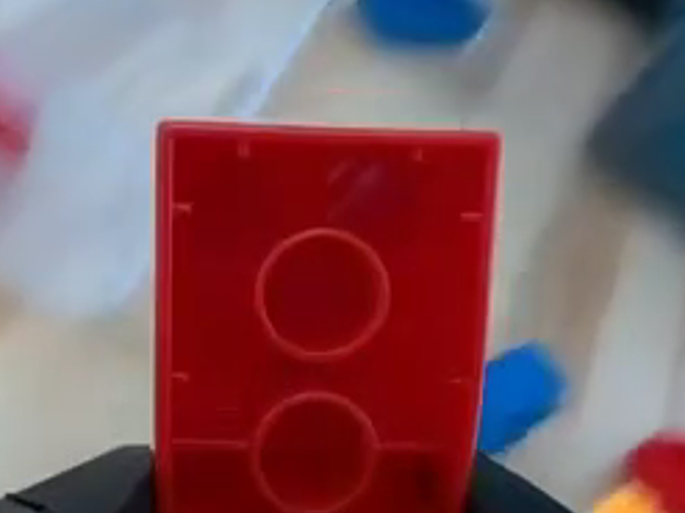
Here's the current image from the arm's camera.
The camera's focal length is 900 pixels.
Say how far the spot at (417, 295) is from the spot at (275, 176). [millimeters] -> about 19 mm
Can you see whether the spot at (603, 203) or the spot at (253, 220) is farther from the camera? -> the spot at (603, 203)
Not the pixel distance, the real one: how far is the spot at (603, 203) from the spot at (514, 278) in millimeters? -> about 101 mm
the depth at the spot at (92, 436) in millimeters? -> about 245 mm
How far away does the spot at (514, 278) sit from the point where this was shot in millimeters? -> about 394 mm
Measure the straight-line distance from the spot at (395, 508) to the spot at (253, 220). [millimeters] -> about 33 mm
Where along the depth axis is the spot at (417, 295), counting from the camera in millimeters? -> about 92 mm
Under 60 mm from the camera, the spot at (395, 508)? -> no
